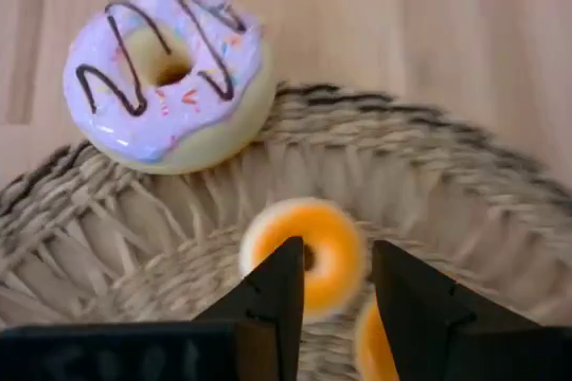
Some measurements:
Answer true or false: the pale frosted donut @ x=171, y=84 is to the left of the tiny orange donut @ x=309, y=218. true
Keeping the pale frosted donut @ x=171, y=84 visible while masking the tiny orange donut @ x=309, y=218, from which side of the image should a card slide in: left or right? right
